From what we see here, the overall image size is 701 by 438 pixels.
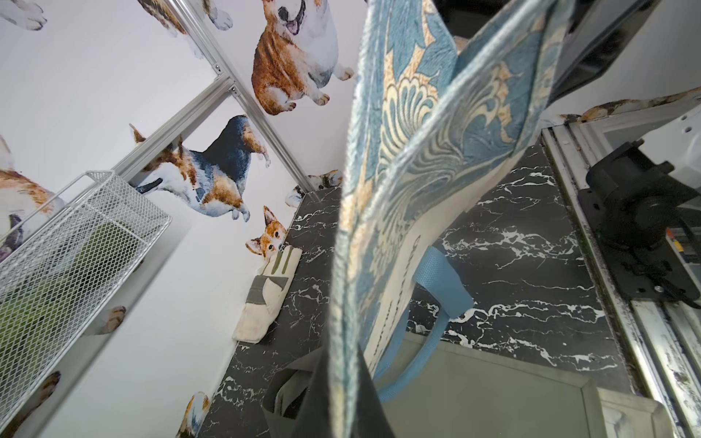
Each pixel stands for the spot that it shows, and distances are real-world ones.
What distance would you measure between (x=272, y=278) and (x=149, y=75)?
1.742 feet

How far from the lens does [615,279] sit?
36.3 centimetres

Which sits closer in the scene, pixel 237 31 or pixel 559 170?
pixel 559 170

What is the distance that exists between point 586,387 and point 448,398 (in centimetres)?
15.2

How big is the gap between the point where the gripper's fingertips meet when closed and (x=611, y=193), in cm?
42.4

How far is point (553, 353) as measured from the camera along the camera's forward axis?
345 millimetres

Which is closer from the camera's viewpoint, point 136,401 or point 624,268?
point 624,268

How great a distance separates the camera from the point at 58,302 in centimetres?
31.5

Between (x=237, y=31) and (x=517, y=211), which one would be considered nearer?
(x=517, y=211)

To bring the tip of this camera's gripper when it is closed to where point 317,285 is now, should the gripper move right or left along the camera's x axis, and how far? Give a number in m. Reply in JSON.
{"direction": "left", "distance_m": 0.063}

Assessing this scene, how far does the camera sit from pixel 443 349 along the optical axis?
37.6cm

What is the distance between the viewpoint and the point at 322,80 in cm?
66.1

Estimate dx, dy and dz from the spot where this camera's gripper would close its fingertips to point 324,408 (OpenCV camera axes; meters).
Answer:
(-0.005, -0.006, -0.035)

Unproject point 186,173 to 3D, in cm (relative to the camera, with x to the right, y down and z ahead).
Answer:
(-37.7, -9.0, 59.0)

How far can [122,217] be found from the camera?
394 mm

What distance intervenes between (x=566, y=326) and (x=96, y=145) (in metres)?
0.839

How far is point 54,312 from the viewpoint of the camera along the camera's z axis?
31.0 centimetres

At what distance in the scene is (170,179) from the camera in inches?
21.92

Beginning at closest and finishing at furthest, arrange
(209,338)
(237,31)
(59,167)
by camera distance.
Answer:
(59,167), (209,338), (237,31)

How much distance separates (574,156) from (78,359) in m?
0.994

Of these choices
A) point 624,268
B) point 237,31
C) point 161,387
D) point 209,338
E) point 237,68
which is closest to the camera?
point 624,268

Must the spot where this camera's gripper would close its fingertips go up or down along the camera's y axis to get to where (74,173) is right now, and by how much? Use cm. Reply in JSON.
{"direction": "up", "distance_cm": 11.6}

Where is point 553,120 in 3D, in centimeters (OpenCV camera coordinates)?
(50.4, -20.8, 58.5)

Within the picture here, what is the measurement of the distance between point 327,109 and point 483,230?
0.508 m

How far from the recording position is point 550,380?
0.972ft

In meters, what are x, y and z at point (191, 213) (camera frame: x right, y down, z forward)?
(-0.362, -0.001, 0.586)

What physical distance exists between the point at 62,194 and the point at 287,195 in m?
0.537
